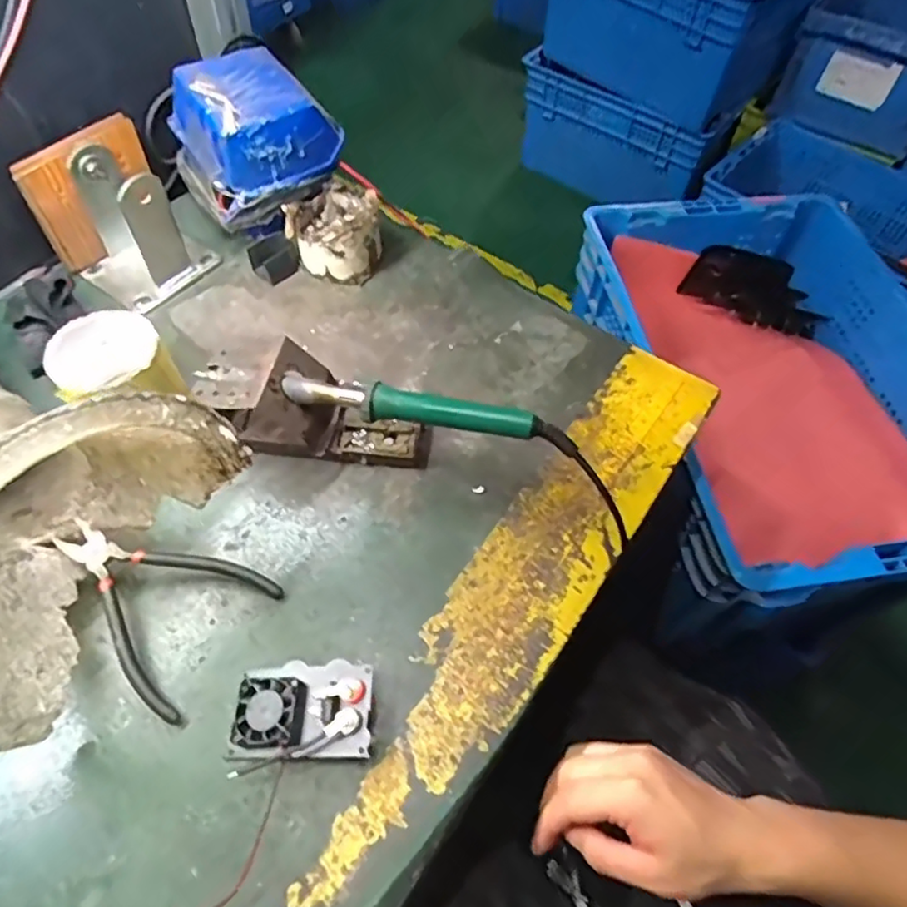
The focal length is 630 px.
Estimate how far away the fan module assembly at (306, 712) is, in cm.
40.2
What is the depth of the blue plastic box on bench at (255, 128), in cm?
61.5
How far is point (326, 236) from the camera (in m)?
0.596
